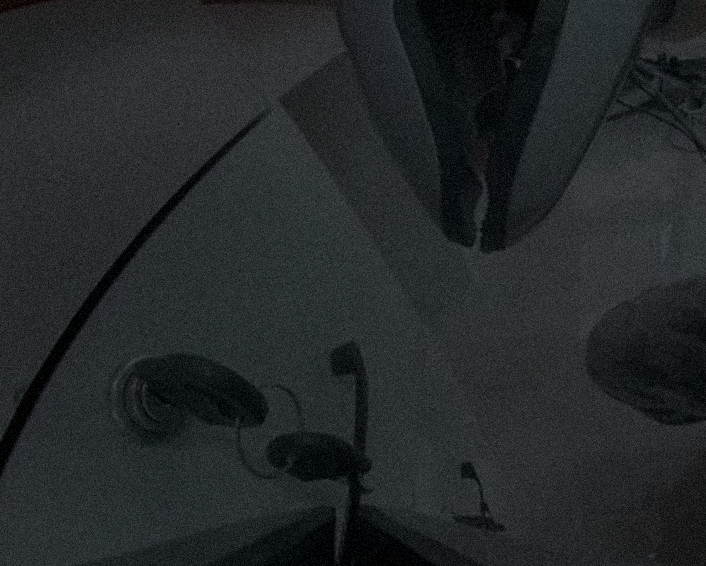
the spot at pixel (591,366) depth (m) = 0.345
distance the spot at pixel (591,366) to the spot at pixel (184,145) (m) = 0.460
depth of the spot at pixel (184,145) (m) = 0.125
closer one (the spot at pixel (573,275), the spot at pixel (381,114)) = spot at pixel (381,114)
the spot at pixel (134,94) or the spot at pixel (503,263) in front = spot at pixel (134,94)
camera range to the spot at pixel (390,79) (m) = 0.081
